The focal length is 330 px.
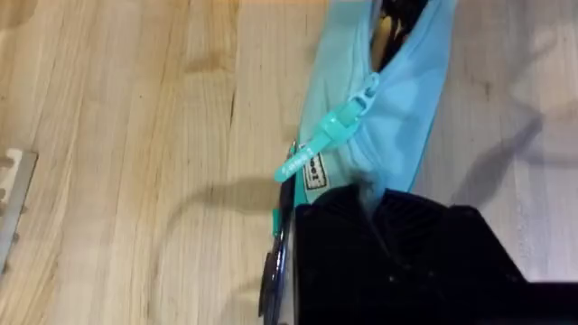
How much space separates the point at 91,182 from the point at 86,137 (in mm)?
41

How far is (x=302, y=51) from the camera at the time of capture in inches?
11.28

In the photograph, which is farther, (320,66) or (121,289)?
(121,289)

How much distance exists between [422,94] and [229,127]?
156 millimetres

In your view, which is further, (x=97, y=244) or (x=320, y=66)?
(x=97, y=244)

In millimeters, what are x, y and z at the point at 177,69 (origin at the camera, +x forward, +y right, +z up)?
(293, -97, 85)

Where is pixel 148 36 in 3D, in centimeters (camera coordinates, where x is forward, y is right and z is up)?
(30.1, -12.6, 11.8)

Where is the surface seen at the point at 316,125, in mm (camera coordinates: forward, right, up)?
(189, 17, 23)

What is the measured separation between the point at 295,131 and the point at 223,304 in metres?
0.150

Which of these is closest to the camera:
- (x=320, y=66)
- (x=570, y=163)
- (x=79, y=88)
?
(x=320, y=66)

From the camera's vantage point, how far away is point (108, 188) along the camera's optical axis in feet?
0.918

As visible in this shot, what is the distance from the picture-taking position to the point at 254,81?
28.5 centimetres

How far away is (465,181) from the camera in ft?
0.846

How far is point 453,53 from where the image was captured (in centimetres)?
27.6

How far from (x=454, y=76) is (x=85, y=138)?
0.321 meters

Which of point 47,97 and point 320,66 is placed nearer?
point 320,66

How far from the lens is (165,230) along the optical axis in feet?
0.885

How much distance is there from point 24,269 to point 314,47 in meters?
0.308

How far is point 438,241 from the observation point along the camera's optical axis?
14.2 centimetres

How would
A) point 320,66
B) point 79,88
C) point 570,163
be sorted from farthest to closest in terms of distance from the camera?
point 79,88 > point 570,163 > point 320,66

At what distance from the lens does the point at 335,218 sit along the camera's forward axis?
159 mm

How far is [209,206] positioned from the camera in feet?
0.887

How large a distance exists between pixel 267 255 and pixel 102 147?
17.1 centimetres
